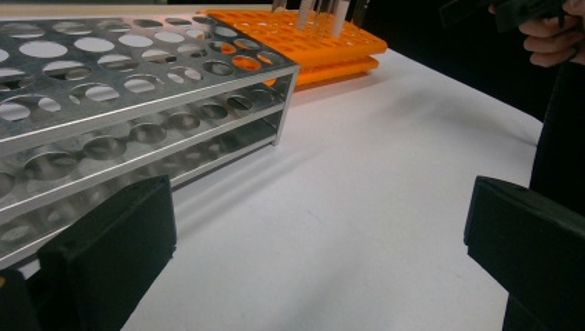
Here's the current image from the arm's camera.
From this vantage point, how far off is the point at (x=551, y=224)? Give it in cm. 6.1 cm
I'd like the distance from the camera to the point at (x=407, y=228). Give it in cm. 22.6 cm
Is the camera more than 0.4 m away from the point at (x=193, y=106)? no
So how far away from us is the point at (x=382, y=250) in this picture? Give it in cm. 20.4 cm
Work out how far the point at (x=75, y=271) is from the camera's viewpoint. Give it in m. 0.052 m
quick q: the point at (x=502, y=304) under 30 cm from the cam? yes
